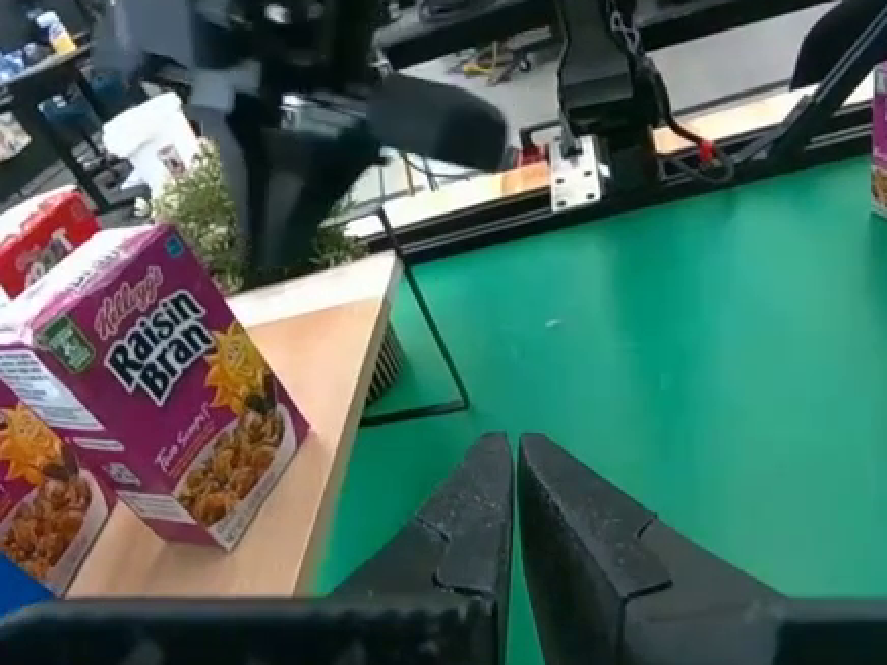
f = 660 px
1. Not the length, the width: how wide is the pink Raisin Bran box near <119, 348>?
78 mm
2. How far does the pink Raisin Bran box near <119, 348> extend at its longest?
126 mm
